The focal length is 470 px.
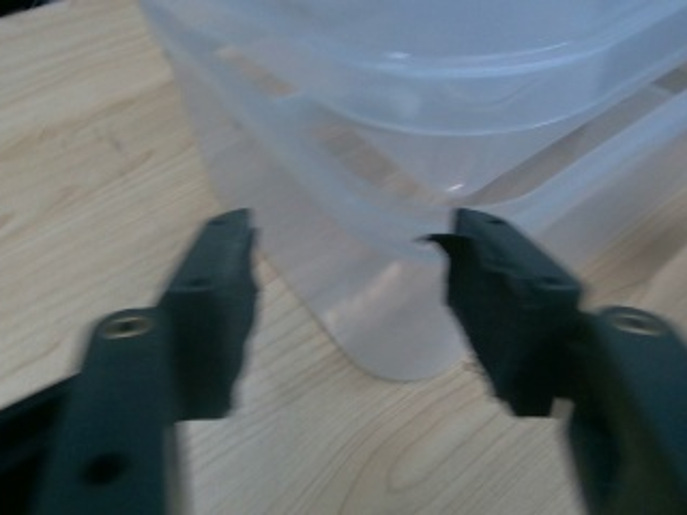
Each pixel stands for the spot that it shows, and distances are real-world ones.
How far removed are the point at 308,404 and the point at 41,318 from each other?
0.130m

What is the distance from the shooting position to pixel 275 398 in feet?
0.623

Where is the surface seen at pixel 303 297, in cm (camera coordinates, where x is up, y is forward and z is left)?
(-1.8, 21.3, 1.8)

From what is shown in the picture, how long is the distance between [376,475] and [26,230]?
21.4 centimetres

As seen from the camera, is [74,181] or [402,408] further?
[74,181]

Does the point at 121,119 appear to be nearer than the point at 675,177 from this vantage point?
No

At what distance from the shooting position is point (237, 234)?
98 mm

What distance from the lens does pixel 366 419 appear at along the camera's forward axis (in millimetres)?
186

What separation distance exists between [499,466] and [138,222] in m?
0.204

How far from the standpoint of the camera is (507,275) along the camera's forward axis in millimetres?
83

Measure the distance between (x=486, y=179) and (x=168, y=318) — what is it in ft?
0.751

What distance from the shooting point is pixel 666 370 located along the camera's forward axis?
6.5 centimetres

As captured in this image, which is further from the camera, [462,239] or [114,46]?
[114,46]

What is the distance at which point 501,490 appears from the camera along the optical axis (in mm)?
172

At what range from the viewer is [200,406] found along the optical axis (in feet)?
0.269

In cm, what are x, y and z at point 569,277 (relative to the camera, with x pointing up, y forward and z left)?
(-0.3, 8.1, -3.8)

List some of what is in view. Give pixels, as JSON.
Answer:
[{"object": "box", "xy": [421, 95]}]

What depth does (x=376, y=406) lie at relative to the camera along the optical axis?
0.189m
